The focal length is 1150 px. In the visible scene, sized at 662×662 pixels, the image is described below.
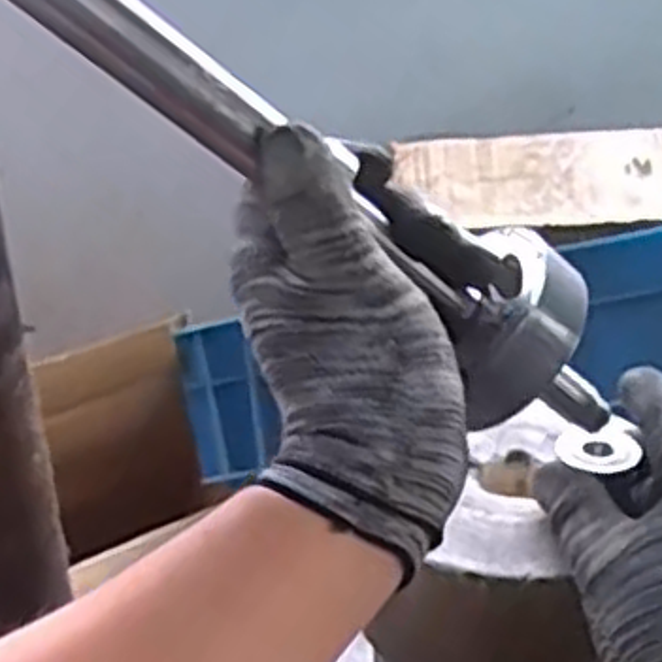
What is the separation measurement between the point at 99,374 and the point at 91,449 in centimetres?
6.6

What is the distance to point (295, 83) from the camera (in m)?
1.010

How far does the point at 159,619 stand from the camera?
1.106 ft

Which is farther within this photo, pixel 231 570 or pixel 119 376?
pixel 119 376

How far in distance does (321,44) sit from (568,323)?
2.066 ft

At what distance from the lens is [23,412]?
0.490 meters

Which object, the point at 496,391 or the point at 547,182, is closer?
the point at 496,391

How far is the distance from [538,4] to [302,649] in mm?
771

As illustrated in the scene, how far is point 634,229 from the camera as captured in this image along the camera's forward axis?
797mm

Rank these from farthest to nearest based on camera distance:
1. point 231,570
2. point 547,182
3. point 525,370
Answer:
point 547,182 → point 525,370 → point 231,570

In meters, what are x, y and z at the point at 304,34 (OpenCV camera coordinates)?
(-0.022, -0.253, 0.997)

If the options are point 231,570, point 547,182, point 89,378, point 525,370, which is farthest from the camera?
point 89,378

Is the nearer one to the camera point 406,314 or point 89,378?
point 406,314

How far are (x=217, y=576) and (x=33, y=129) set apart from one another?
0.780m

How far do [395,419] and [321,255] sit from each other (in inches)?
2.28

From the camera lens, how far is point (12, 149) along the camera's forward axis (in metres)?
1.041

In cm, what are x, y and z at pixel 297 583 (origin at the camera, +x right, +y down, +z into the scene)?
(-1.1, 7.8, 35.3)

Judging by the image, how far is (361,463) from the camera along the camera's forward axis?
366 millimetres

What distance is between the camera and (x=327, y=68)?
1.008m

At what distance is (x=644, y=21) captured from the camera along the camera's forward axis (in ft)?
3.271

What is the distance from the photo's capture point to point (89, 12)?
36.6cm

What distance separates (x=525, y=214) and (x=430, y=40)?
262 millimetres

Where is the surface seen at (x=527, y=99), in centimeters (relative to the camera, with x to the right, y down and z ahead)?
(17.5, -20.6, 103.0)
